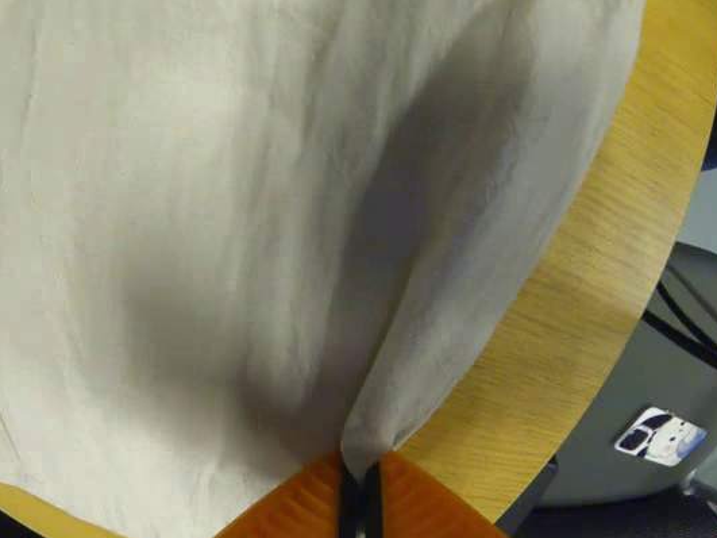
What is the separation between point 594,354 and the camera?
126 mm

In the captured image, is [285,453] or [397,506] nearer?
[397,506]

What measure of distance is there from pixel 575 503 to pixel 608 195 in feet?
1.795

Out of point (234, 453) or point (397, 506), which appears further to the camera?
point (234, 453)

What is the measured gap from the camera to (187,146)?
110 millimetres

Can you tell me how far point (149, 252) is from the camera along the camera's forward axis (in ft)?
0.387

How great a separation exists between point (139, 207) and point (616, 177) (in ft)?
0.466

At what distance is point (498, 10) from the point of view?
9.5 centimetres

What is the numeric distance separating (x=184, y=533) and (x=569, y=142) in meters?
0.230

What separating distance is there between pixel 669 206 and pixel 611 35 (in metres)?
0.064

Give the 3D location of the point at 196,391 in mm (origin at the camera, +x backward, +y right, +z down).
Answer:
(-131, -54, 46)

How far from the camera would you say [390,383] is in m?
0.122

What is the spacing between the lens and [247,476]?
14.0 cm

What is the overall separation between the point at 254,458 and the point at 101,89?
14.8cm

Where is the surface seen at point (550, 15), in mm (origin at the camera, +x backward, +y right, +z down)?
(-91, 52, -80)

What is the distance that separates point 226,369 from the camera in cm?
12.8

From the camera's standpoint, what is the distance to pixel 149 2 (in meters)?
0.096

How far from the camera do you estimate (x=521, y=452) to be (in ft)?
0.445

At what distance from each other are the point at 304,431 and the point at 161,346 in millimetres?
57

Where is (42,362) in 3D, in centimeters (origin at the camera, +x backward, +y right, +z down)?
(-12.9, -12.0, 4.0)
